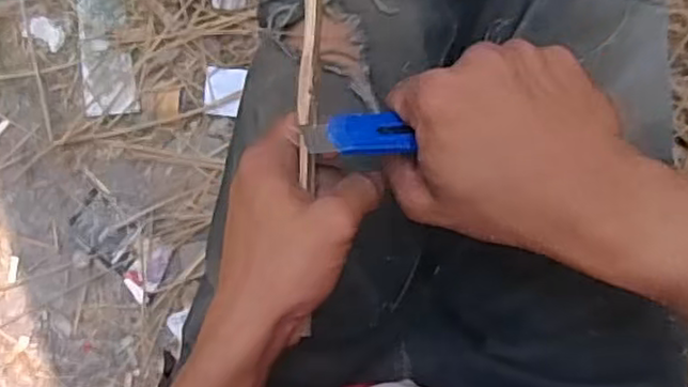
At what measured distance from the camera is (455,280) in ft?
1.702

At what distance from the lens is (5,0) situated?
2.647 feet

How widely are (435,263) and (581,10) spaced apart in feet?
0.677

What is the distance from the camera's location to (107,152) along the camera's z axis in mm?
820

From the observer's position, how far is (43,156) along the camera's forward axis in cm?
81.9

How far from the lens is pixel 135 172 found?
32.07 inches

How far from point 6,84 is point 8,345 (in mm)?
312

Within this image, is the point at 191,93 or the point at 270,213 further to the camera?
the point at 191,93

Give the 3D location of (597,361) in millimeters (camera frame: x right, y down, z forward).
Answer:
(155, 106, 462)

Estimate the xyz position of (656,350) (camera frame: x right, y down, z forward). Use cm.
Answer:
(19.5, 10.0, 47.7)

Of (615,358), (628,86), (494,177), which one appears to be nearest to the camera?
(494,177)

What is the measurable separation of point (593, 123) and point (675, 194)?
0.046m

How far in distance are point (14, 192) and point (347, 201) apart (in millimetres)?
606

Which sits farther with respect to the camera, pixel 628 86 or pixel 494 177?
pixel 628 86

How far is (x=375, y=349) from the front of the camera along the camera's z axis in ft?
1.562

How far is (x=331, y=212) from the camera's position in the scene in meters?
0.357

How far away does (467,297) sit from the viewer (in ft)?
1.644

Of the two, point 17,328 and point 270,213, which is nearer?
point 270,213

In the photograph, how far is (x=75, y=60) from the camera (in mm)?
822

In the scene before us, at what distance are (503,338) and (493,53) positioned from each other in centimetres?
20.0

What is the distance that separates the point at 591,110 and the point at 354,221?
0.387 feet

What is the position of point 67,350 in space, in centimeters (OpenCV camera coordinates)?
(-33.1, 18.7, 81.2)

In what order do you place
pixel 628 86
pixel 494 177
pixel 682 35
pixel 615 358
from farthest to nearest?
pixel 682 35 → pixel 628 86 → pixel 615 358 → pixel 494 177
